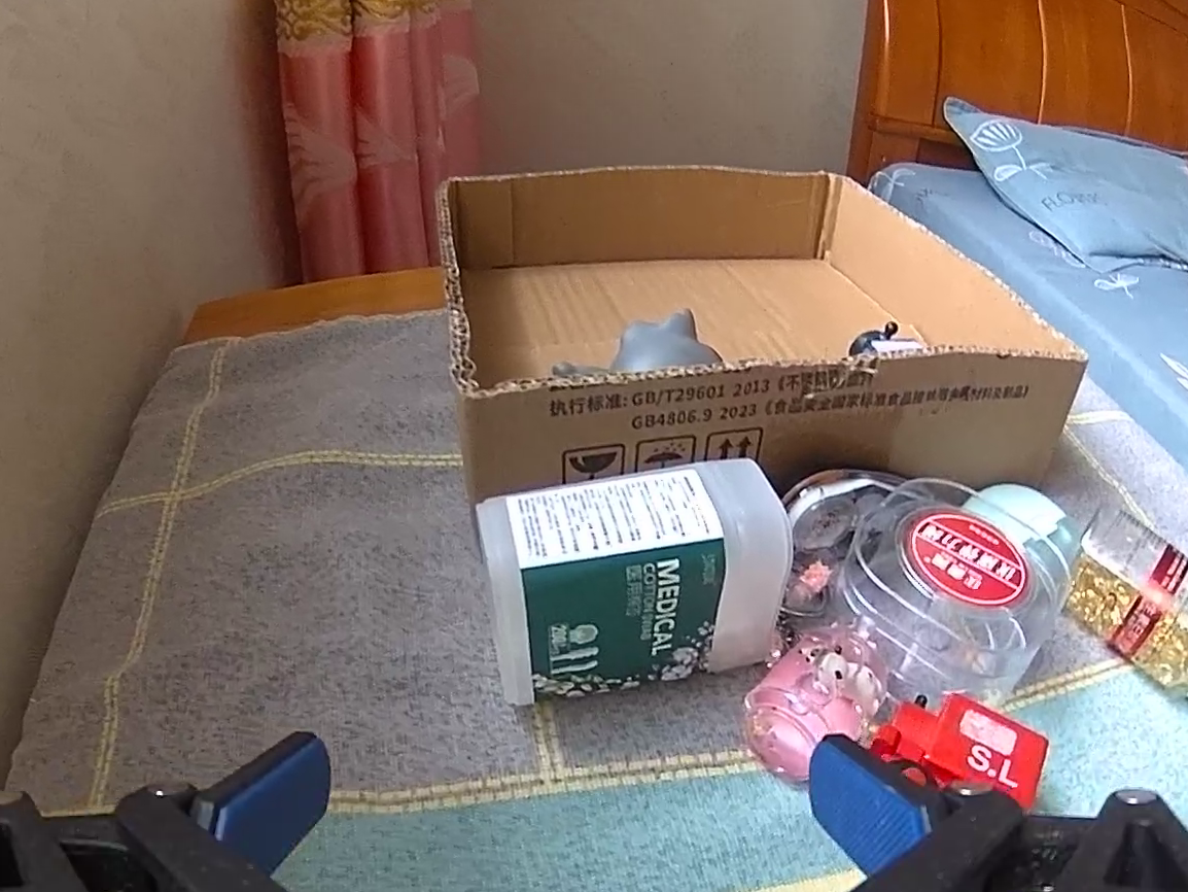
How wide must the gripper open to fit around the container near (650, 577) in inches?
3.2 inches.
For this image, determine the depth of the container near (650, 577). (Unit: inches)
7.8 inches.
